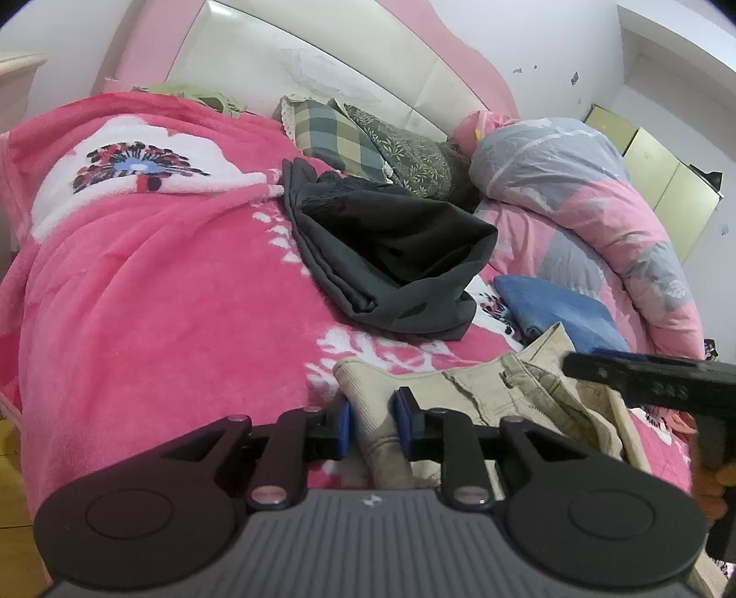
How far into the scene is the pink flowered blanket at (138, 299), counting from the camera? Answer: 13.4 cm.
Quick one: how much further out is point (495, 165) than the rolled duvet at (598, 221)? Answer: 13.2 cm.
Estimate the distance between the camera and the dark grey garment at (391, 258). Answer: 25.9 cm.
